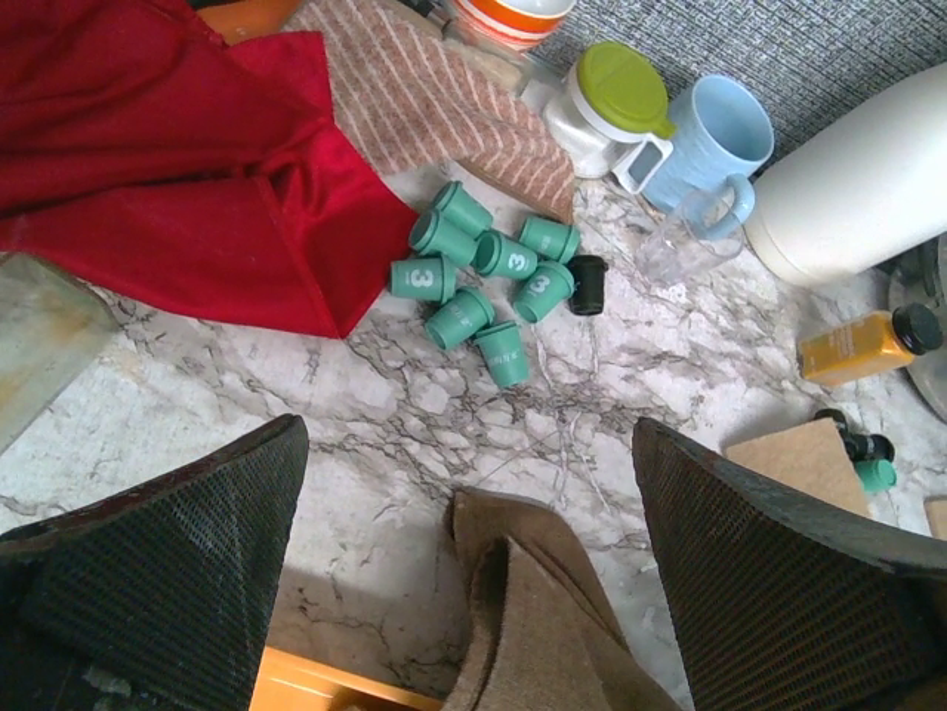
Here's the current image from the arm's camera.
Should the TCP slide left or right to align with the striped cloth at pixel column 412, row 107?
Left

What side-to-side motion aligns the claw with the red cloth at pixel column 179, row 166?
Left by 6.9 inches

Going 6.8 inches along the direction the fingers point: short of the striped cloth at pixel column 412, row 107 still?
Yes

How far is the red cloth at pixel column 179, row 166 in front of your fingers, counting only the gripper's forward direction?
9.3 inches

